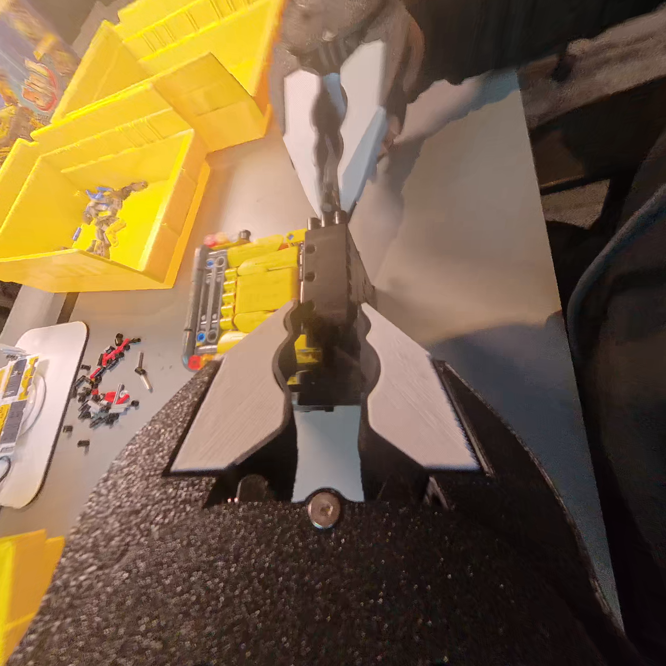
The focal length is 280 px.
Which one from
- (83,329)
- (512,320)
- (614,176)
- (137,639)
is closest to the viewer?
(137,639)

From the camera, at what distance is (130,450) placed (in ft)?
0.222

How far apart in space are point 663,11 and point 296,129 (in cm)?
172.8

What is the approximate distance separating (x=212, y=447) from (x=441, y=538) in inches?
2.04

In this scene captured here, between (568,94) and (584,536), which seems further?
(568,94)

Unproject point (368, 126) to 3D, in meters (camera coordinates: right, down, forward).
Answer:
(0.021, -0.118, 0.160)

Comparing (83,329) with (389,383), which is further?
(83,329)

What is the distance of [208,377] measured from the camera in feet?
0.287

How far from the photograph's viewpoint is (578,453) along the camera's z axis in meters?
0.169

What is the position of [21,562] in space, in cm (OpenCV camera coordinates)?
(-26.9, 19.8, 24.1)

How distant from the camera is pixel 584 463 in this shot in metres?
0.166

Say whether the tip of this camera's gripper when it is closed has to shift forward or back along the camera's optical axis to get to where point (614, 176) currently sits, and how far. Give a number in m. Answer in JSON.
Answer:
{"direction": "forward", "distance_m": 0.121}

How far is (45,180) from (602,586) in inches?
29.42

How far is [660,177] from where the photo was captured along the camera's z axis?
14.3 centimetres

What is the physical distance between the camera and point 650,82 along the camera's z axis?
279 millimetres

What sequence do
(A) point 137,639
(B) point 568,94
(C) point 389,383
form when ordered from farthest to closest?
(B) point 568,94, (C) point 389,383, (A) point 137,639

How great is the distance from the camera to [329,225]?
152 millimetres

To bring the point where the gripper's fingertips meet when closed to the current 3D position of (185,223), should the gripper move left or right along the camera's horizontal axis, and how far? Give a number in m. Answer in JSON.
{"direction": "left", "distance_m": 0.178}

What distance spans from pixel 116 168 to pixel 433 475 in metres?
0.571

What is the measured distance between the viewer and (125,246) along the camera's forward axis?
15.91 inches

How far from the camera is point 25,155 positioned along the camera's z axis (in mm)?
411

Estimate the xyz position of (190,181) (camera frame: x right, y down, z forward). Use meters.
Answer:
(-0.174, -0.185, 0.341)

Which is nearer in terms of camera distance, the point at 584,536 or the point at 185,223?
the point at 584,536

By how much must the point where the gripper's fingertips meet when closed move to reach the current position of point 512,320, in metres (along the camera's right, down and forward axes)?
(0.131, 0.005, 0.051)

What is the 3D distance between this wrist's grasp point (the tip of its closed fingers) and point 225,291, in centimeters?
6.6

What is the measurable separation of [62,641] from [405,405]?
0.243 ft

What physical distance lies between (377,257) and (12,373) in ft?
1.711
